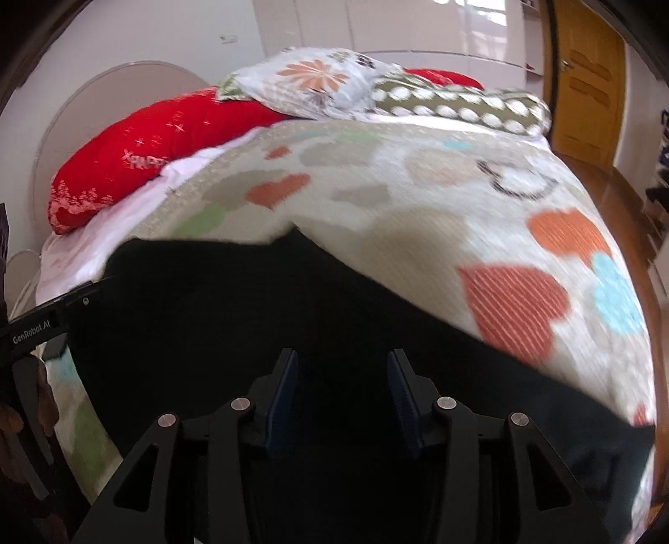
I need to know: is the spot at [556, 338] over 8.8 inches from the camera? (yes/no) No.
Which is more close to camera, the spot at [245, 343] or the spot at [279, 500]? spot at [279, 500]
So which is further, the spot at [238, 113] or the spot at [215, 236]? spot at [238, 113]
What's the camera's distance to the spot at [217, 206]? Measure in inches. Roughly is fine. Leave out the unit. 13
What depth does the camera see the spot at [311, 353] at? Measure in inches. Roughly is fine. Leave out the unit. 6
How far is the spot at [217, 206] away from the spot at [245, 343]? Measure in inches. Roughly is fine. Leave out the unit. 10
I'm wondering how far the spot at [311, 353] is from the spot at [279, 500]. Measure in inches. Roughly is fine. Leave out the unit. 3
